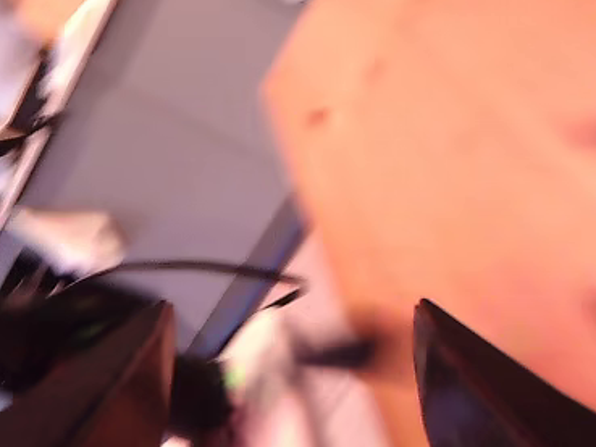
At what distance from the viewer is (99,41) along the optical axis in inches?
81.89

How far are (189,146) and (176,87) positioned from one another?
0.20m

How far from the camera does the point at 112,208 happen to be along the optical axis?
7.705 feet

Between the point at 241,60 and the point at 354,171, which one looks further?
the point at 241,60

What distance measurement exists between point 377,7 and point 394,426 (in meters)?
0.41

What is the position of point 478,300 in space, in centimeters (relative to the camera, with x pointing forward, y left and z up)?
(38.4, -9.3, -4.0)

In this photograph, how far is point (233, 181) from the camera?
235.7 cm

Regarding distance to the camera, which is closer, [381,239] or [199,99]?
[381,239]

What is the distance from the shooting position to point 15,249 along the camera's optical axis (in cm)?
235.0

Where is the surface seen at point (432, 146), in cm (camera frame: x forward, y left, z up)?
(48.5, -8.9, 5.2)

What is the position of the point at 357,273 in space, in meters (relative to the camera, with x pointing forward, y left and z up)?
(0.504, -0.041, -0.034)

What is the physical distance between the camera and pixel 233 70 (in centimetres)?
216.8

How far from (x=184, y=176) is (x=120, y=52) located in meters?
0.44

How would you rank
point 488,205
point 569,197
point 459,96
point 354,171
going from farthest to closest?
point 354,171, point 459,96, point 488,205, point 569,197

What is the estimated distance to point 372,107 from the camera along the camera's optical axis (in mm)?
592

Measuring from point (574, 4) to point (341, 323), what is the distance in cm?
24.6

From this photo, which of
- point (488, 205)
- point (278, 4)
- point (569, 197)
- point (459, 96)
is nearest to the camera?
point (569, 197)

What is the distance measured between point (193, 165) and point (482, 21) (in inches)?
73.83

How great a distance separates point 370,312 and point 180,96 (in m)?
1.82

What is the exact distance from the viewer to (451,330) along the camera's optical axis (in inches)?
4.67

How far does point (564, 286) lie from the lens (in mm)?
337

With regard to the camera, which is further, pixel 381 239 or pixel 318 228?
pixel 318 228

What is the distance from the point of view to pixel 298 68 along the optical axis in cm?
80.1
